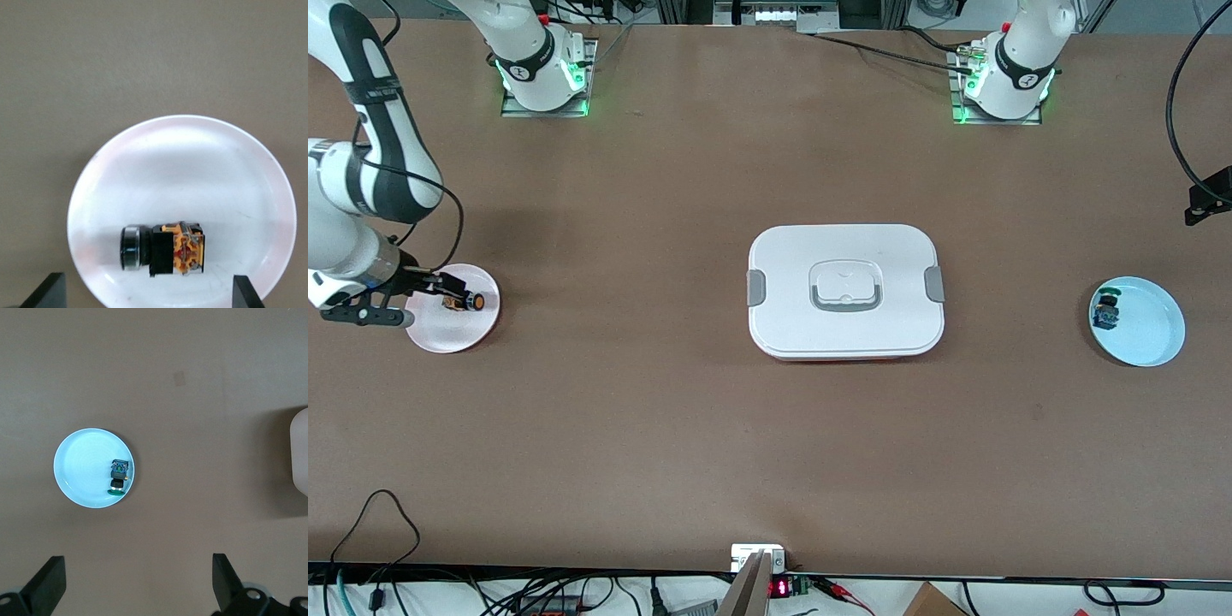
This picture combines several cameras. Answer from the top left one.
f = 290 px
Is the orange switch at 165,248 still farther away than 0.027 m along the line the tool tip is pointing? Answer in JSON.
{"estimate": true}
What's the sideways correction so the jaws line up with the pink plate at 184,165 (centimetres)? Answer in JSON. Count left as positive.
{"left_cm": -2}
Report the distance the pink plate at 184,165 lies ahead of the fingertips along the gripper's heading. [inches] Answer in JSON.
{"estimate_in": 3}
